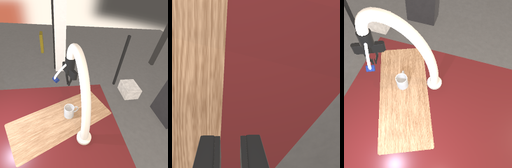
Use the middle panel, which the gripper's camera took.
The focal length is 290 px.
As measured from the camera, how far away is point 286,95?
30.8cm

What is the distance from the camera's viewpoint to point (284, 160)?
1681 millimetres

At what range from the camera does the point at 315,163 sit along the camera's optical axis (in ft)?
5.673

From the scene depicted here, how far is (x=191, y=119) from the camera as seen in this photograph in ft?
1.017

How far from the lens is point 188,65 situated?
270 mm

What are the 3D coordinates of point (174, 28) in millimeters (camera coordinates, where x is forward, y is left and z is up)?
(247, 71, 49)

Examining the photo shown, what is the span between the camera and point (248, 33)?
260mm

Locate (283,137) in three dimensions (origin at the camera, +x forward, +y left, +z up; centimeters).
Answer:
(34.4, -3.3, -6.3)

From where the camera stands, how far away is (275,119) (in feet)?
1.067

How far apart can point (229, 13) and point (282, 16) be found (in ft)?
0.154

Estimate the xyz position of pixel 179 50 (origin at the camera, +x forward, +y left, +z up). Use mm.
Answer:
(260, 70, 31)

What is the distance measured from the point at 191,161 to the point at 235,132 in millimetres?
71

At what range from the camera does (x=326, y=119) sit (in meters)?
1.528

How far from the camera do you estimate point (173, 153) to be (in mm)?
337
